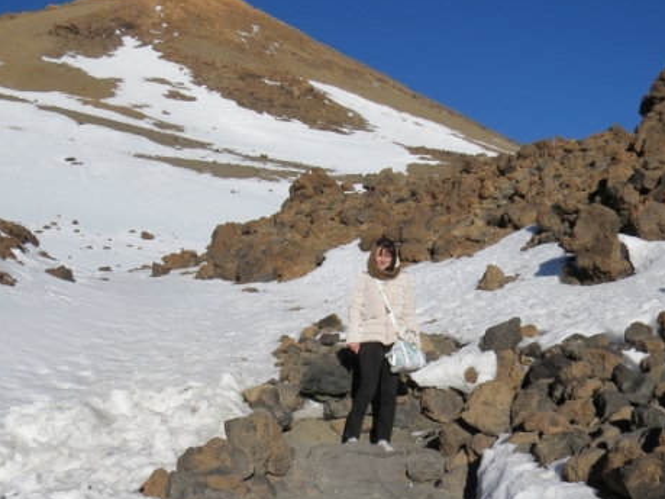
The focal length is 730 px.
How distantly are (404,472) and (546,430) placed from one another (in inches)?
48.9

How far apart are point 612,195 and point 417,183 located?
29.2 ft

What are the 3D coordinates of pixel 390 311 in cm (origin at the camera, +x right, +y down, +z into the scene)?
(54, 57, 678)

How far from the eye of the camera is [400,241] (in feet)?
54.0

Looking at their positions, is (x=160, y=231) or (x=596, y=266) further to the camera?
(x=160, y=231)

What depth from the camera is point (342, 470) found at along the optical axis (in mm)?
6315

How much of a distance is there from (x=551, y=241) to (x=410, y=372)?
5952mm

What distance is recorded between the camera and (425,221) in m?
17.5

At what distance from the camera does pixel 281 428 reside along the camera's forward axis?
24.0 feet

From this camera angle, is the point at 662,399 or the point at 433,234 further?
the point at 433,234

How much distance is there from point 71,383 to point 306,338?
3229 millimetres

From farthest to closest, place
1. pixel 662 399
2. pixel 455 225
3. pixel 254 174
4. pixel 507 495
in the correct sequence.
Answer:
pixel 254 174, pixel 455 225, pixel 662 399, pixel 507 495

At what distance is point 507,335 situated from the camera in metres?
8.27

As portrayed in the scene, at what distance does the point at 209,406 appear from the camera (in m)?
6.93

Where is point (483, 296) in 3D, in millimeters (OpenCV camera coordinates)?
(2316, 728, 11306)

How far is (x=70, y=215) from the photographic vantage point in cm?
2604

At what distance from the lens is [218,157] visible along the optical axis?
43.0 metres

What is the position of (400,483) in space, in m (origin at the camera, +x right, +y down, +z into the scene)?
(0.56, 1.95, 6.06)

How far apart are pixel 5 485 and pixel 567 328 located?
5925 millimetres

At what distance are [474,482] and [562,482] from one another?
100 centimetres

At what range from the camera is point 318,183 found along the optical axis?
23.2 metres

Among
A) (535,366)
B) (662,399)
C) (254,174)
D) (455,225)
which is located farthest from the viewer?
(254,174)

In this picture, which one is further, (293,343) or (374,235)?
(374,235)
